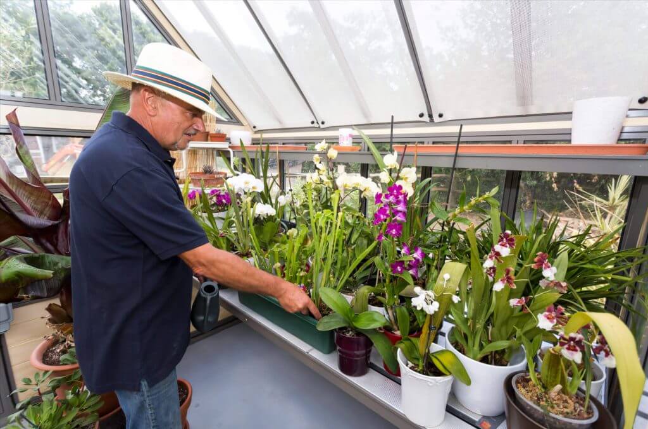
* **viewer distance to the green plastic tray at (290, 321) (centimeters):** 116.6
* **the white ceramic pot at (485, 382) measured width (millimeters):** 205
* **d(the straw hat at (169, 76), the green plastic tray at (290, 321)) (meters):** 0.839
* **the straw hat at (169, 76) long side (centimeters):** 31.9
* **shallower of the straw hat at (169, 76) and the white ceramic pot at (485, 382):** white ceramic pot
